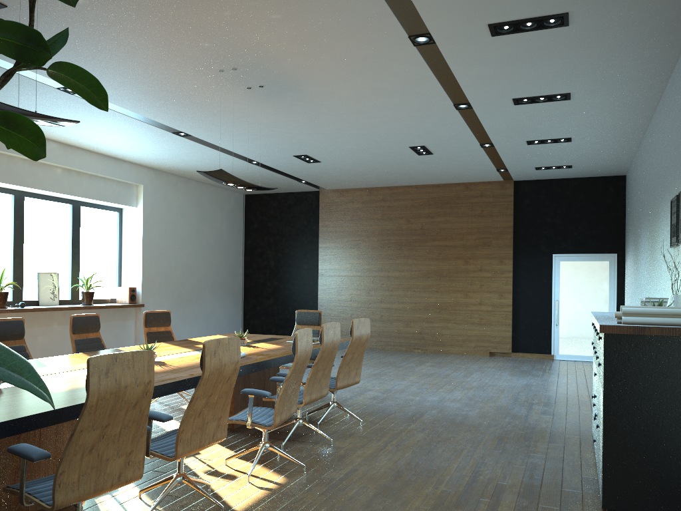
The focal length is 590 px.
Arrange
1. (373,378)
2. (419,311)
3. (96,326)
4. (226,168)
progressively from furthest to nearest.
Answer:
1. (419,311)
2. (226,168)
3. (373,378)
4. (96,326)

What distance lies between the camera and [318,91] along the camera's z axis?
22.4 feet

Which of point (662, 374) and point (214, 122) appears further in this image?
point (214, 122)

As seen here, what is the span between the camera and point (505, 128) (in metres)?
8.34

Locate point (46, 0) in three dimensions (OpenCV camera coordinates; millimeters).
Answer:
(-2348, -2257, 4711)

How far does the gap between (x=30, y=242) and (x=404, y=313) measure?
7.51 meters

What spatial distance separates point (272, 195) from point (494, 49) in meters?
9.50

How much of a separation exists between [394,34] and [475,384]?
5446 millimetres

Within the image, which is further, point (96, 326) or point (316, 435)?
point (96, 326)

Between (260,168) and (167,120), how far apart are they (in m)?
3.34

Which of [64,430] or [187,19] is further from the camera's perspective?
[187,19]

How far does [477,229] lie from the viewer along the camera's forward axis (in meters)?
12.6

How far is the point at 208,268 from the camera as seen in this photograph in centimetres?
1344

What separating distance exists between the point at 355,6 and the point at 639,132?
5.58 m

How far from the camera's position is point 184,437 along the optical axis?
143 inches

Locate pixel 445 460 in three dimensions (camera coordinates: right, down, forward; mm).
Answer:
(890, 1502, 4973)

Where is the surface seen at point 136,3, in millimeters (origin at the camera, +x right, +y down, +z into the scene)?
(-1648, -2247, 4746)

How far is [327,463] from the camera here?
4854 millimetres

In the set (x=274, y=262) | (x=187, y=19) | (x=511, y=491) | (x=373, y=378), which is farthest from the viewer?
(x=274, y=262)

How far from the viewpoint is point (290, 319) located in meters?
14.3

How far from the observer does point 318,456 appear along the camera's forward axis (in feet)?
16.6

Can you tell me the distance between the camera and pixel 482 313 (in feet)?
41.1

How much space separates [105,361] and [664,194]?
6.22m
